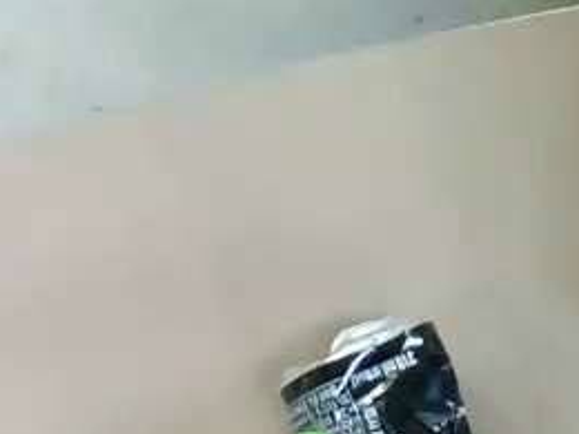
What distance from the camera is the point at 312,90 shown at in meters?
0.256

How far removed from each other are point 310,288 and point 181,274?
42mm

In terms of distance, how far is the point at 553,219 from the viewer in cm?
24.0

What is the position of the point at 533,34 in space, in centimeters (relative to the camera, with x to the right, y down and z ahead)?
(7.7, -5.9, 24.7)

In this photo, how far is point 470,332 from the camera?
0.790 ft

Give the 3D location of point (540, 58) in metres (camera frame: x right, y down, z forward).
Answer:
(0.079, -0.051, 0.245)

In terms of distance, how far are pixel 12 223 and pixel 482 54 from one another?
166 mm

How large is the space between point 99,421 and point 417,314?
11.0cm

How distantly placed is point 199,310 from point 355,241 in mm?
54

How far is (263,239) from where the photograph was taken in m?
0.254

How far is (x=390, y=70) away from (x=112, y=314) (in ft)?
0.391

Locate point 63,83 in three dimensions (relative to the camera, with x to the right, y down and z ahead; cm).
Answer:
(-34.4, -19.8, 117.9)

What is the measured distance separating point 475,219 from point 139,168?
0.109 meters

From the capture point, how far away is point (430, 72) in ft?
0.822

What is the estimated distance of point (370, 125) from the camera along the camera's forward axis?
0.252m

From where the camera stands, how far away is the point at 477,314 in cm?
24.1

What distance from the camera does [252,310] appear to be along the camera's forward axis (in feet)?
0.826

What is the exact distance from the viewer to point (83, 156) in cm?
26.6
